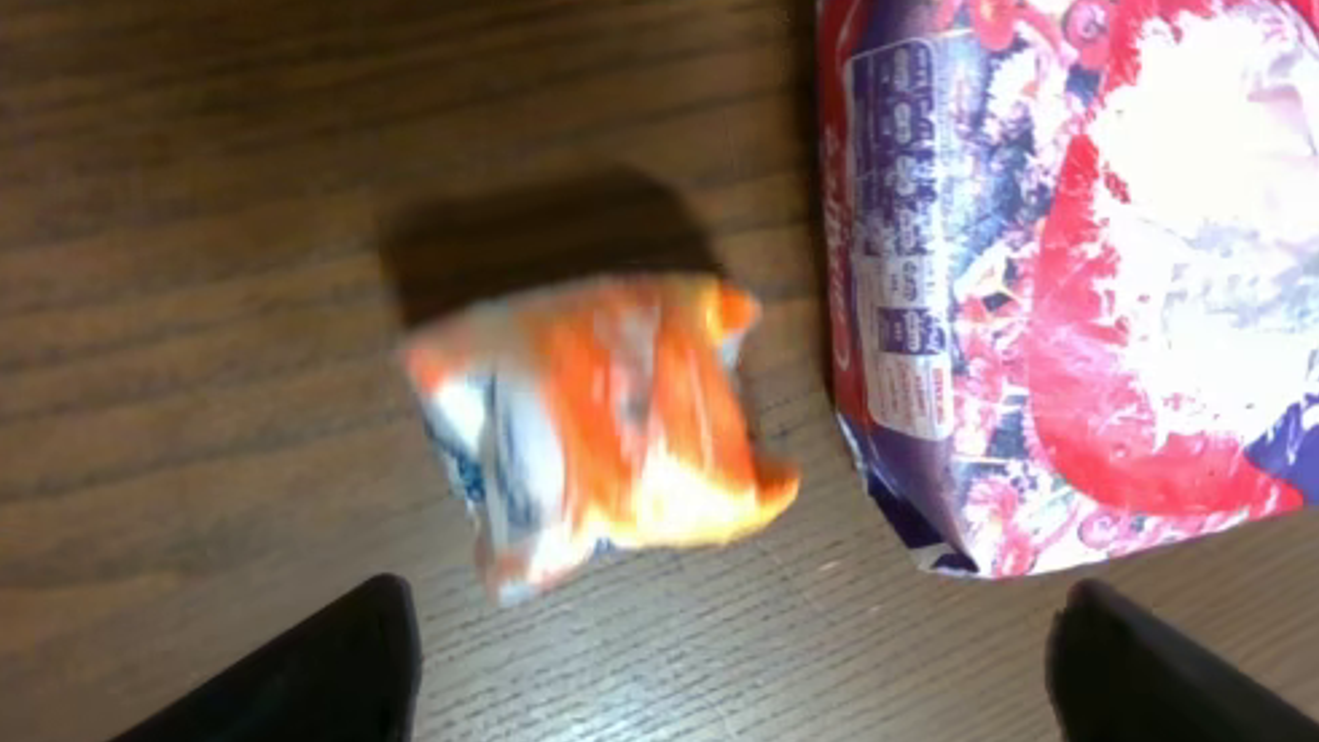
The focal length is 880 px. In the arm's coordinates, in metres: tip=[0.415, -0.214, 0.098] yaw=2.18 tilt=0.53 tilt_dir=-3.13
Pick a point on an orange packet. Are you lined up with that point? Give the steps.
Orange packet: at (570, 375)
Spot straight below the gripper: (606, 492)
Offset right in the picture: about -0.006 m
Offset up in the picture: about 0.021 m
Picture right, in the arm's axes = (cos(yaw), sin(yaw)) = (cos(2.18), sin(2.18)) = (-0.572, 0.820)
Picture up, in the arm's axes = (-sin(yaw), cos(yaw)) = (-0.820, -0.572)
Move = offset right * picture right + offset up * picture up = -0.006 * (-0.572, 0.820) + 0.021 * (-0.820, -0.572) = (-0.014, -0.017) m
Goal = tip + move = (0.415, -0.214) + (-0.014, -0.017) = (0.401, -0.231) m
Length of the move = sqrt((-0.014)^2 + (-0.017)^2) = 0.022 m
Lined up (within 0.02 m)? 0.022 >= 0.02, so no
